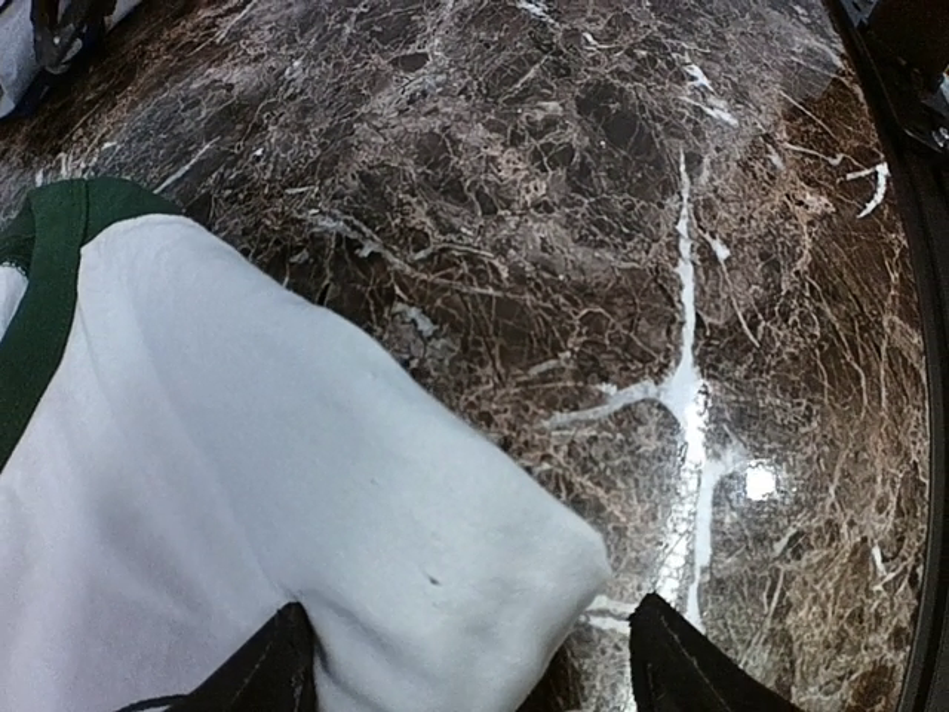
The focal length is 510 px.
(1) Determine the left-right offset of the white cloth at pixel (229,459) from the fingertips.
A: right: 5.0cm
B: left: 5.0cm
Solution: B: left: 5.0cm
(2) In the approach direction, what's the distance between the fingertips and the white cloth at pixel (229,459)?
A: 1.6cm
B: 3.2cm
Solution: A: 1.6cm
